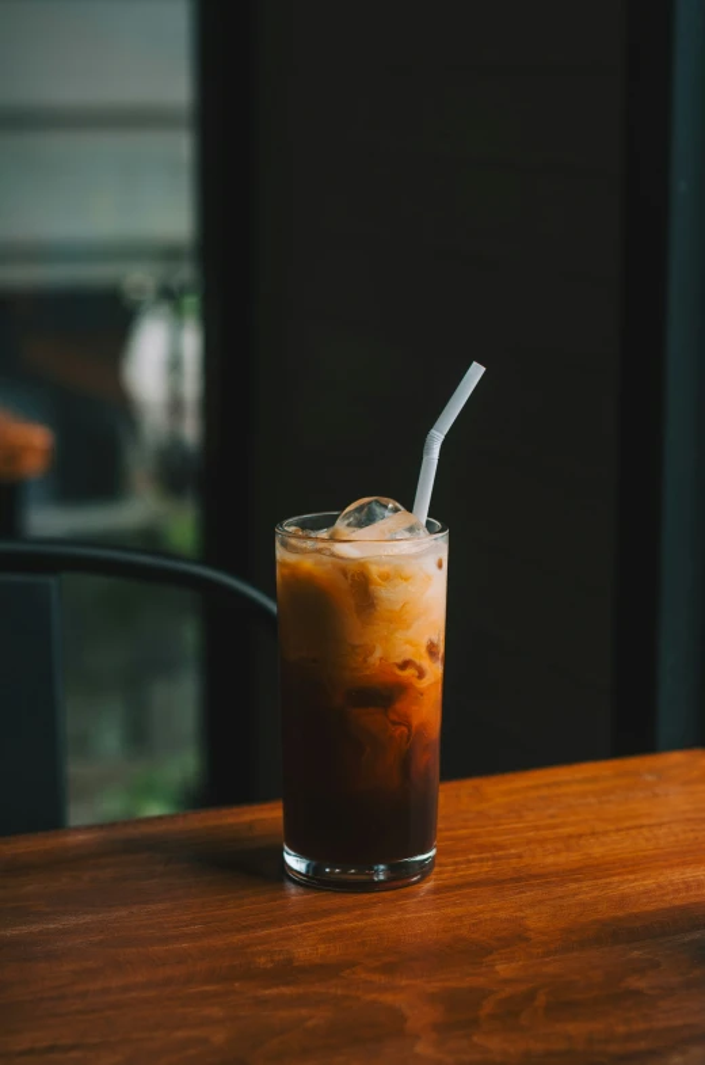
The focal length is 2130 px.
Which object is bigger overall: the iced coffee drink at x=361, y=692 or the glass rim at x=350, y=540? The iced coffee drink.
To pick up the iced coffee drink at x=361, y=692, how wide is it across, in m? About 0.060 m.
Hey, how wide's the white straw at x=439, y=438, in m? About 0.006 m.
